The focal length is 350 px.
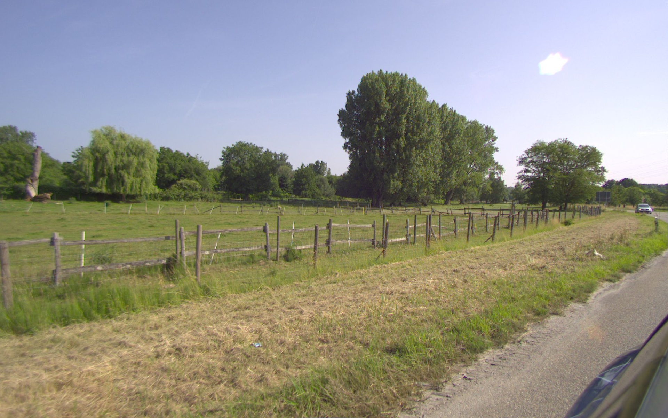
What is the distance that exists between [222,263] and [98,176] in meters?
60.0

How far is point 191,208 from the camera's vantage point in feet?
184

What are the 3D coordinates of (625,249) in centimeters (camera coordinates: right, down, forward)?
(888, 129, 1036)

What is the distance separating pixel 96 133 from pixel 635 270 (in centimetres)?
6963

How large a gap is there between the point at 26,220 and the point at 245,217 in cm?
2096

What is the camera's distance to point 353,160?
80.0 m

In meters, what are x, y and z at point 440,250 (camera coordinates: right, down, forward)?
(4.06, 1.61, 12.60)

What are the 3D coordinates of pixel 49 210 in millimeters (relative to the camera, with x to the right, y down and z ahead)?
(-33361, 644, 41099)

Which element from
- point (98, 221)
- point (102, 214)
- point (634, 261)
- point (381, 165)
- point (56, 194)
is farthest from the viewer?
point (381, 165)

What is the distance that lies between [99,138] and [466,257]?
65509 mm

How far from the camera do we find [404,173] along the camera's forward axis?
7775cm

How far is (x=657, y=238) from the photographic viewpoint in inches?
552

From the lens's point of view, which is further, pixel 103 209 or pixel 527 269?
pixel 103 209

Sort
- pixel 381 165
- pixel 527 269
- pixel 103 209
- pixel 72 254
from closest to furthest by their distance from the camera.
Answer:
pixel 527 269, pixel 72 254, pixel 103 209, pixel 381 165

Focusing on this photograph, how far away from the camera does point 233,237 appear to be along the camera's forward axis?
72.9 ft

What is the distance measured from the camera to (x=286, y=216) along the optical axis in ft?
153

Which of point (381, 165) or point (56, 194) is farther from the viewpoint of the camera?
point (381, 165)

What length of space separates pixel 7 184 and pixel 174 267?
2568 inches

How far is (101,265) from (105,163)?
58.9 m

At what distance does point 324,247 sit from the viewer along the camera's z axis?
658 inches

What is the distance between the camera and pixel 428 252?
1227cm

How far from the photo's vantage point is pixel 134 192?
5928 cm
